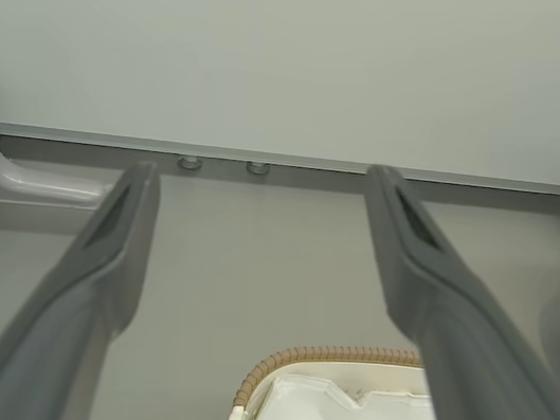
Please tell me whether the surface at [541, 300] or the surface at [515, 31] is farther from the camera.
the surface at [541, 300]
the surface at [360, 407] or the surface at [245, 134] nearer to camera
the surface at [360, 407]
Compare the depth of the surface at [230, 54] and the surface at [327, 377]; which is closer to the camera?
the surface at [327, 377]
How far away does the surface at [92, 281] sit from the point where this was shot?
7.9 centimeters
